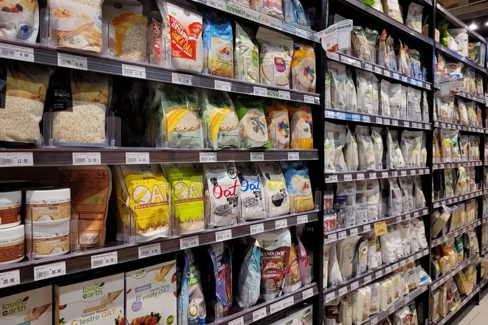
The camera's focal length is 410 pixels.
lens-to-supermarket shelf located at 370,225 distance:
195.3 cm
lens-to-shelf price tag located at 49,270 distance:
101.6 cm
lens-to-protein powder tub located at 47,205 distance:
103.2 cm
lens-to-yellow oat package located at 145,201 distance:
118.9 cm
